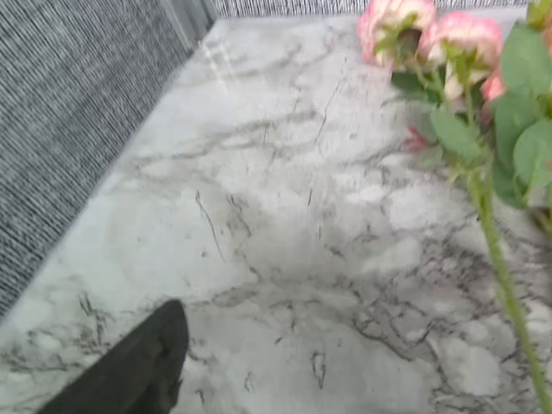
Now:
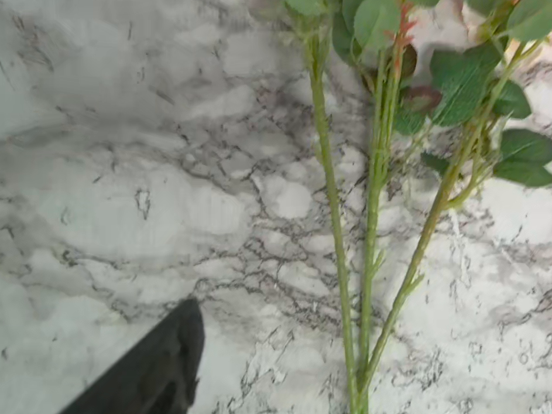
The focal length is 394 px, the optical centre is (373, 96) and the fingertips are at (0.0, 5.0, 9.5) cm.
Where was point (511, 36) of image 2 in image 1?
out of view
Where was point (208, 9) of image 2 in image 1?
[373, 171]
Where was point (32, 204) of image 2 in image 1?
[222, 366]
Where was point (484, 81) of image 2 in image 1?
out of view
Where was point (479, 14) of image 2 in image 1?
out of view
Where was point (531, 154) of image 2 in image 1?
out of view
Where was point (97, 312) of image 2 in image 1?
out of view
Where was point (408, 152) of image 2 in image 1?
out of view
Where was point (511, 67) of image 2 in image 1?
out of view
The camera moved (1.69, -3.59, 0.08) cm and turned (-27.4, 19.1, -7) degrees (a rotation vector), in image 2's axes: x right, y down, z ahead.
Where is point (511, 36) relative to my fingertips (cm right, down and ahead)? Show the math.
Same point in image 1: out of view, so can't triangulate
Estimated depth ~ 26.2 cm
Right of the camera ~ 9.2 cm
Down from the camera ~ -3.8 cm
From the fingertips = (right, down, depth) - fingertips = (9.2, -3.8, 26.2) - (0.0, 5.0, 9.5) = (9.2, -8.8, 16.7) cm
If I closed now, would that point be between the fingertips? no
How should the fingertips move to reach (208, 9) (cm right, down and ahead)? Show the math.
Same point in image 1: (373, 171)
Lens distortion: small, but non-square pixels can throw off triangulation
Estimated depth ~ 26.3 cm
Right of the camera ~ -11.1 cm
Down from the camera ~ -5.5 cm
From the fingertips = (right, down, depth) - fingertips = (-11.1, -5.5, 26.3) - (0.0, 5.0, 9.5) = (-11.1, -10.5, 16.8) cm
If I closed now, would that point be between the fingertips? no
